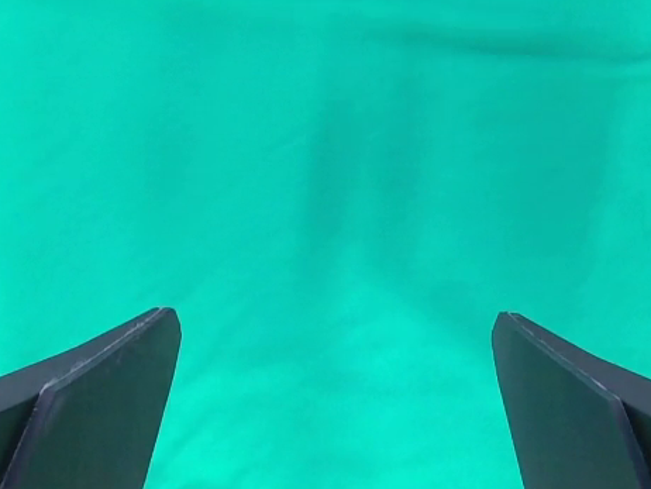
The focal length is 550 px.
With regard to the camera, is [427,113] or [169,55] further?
[169,55]

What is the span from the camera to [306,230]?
0.314m

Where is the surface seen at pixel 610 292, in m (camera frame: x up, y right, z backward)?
(-0.025, 0.151, -0.286)

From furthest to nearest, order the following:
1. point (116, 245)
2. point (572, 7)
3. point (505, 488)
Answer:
point (116, 245), point (505, 488), point (572, 7)

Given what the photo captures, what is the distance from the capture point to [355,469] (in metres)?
0.324

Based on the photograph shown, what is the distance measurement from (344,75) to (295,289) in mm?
122

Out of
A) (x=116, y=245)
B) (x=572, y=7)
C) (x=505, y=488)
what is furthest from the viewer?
(x=116, y=245)

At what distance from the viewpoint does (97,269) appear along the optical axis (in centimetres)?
34.2

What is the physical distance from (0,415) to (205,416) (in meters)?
0.278

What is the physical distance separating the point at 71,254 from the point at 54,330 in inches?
2.02

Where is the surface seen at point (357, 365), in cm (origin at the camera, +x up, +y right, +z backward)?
(-7.0, 1.8, -31.7)

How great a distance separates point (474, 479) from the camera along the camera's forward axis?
31.1 cm

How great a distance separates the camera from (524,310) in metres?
0.296

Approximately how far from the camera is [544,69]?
0.921 feet

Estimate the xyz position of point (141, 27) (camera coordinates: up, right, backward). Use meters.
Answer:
(0.124, -0.105, -0.320)

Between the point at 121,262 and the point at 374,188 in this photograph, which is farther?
the point at 121,262

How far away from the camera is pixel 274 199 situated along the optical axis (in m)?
0.316

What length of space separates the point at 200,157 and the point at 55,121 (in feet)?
0.311

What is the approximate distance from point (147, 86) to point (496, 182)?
205 millimetres

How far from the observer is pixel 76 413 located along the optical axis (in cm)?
9.4

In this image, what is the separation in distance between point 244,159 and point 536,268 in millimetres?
172

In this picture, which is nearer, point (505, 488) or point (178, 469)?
point (505, 488)

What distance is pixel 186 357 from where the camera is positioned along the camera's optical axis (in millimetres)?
337
